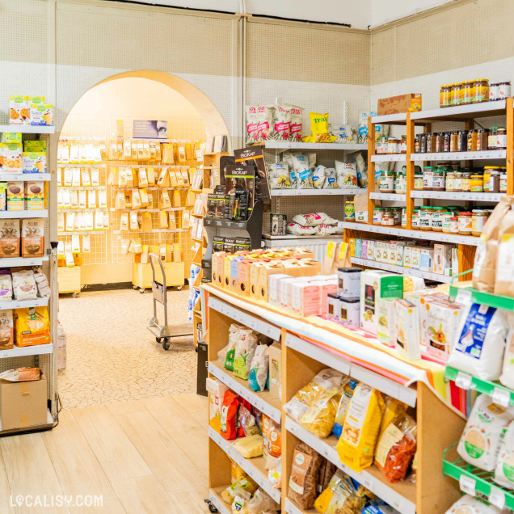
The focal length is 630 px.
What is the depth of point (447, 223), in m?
4.469
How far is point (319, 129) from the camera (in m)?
5.668
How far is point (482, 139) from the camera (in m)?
4.180
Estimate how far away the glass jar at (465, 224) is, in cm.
429.7
